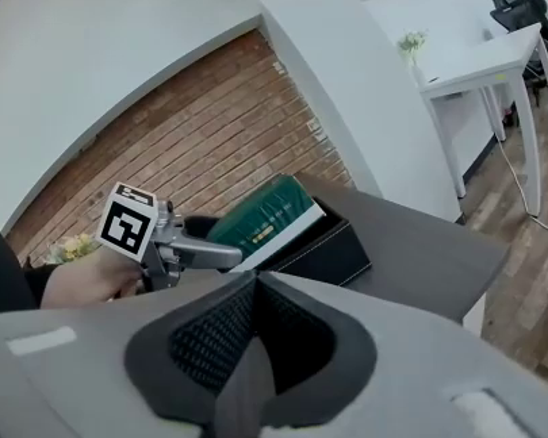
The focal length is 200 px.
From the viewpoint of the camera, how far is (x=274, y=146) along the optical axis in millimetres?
841

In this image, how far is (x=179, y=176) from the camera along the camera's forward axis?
81.6 cm

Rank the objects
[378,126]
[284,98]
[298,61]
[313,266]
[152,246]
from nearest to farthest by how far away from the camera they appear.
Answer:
[152,246]
[313,266]
[298,61]
[378,126]
[284,98]

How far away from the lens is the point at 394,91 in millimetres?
664

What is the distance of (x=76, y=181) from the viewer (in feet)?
2.379

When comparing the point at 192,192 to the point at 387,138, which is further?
the point at 192,192

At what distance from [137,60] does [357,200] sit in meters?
0.880

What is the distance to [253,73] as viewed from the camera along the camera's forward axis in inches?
28.55

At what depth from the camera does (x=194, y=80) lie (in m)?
0.691

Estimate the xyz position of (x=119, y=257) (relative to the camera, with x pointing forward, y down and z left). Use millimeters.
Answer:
(218, 56, 189)

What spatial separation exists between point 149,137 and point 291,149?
24.85 inches

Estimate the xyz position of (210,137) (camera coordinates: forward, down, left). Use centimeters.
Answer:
(78.5, -34.0, 26.9)

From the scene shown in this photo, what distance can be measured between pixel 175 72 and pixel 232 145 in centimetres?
38.8

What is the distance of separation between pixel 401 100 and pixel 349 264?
79.4 cm

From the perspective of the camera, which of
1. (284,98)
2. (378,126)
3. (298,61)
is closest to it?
(298,61)

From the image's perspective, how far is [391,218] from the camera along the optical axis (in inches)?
12.99

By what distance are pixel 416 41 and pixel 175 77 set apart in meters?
1.173

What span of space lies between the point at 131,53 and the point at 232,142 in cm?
54.8

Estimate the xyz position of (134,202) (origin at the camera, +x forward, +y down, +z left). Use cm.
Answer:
(19.7, -1.3, 15.3)

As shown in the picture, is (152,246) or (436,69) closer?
(152,246)

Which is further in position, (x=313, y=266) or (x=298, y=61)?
(x=298, y=61)

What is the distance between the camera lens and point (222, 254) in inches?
9.51

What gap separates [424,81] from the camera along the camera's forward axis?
30.78 inches
